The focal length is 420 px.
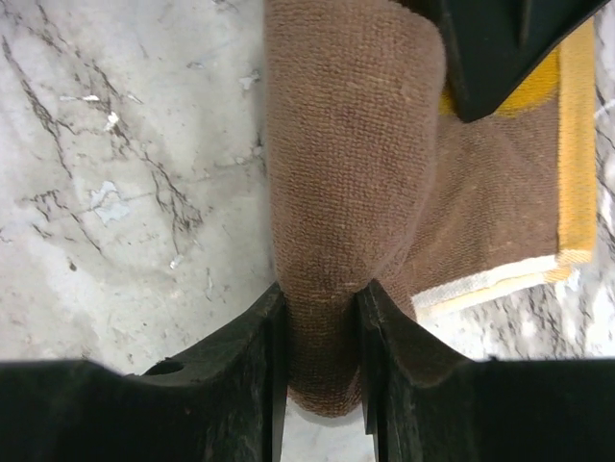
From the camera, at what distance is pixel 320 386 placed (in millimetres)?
130

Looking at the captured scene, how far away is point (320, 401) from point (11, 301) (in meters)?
0.12

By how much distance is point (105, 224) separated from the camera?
0.16m

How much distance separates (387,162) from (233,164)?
62mm

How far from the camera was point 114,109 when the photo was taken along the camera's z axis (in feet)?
0.50

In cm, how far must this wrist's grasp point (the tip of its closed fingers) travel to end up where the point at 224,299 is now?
4.5

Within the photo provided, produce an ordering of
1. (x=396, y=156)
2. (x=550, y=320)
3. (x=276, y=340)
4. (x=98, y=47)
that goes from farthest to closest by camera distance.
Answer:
(x=550, y=320), (x=98, y=47), (x=396, y=156), (x=276, y=340)

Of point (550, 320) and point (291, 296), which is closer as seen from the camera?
point (291, 296)

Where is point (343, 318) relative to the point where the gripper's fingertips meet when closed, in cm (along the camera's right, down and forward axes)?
(0.5, 0.8, -1.9)

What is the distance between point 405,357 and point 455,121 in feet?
0.37

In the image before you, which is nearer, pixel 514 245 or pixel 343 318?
pixel 343 318

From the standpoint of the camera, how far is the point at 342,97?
0.12 m

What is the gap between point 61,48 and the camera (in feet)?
0.48

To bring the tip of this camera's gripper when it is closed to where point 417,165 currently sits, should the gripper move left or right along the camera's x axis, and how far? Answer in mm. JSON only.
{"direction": "right", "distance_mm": 29}

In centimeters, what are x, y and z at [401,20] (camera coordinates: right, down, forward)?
(2.8, -6.2, 12.0)

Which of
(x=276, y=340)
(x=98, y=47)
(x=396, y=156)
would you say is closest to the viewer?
(x=276, y=340)

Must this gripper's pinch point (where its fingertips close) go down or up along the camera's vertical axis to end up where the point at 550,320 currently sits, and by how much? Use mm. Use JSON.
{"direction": "down", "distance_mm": 25}

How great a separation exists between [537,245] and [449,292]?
0.04 metres

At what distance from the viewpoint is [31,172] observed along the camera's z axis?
0.15m

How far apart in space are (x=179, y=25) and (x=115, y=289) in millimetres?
99

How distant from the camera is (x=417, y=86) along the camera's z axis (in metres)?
0.13

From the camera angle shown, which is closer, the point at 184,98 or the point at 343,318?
the point at 343,318

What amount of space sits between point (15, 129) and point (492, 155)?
0.567ft

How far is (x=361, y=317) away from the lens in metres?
0.11

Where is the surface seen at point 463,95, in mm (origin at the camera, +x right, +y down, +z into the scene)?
(56, -48, 144)

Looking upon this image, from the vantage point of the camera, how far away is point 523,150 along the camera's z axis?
6.25 inches

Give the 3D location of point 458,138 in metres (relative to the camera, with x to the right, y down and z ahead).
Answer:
(0.060, -0.037, 0.159)
